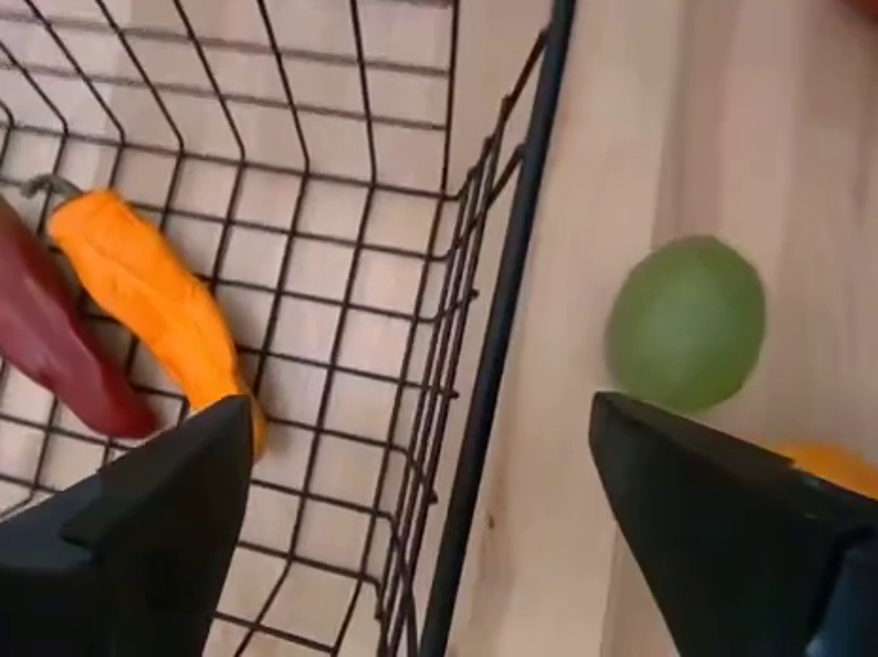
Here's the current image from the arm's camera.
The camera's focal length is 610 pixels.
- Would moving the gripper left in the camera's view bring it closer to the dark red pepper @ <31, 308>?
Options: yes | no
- yes
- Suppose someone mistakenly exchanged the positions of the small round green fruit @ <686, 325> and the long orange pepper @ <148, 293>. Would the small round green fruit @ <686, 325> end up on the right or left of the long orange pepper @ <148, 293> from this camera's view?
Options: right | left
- left
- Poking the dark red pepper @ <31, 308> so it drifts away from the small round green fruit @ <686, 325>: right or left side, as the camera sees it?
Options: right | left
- right
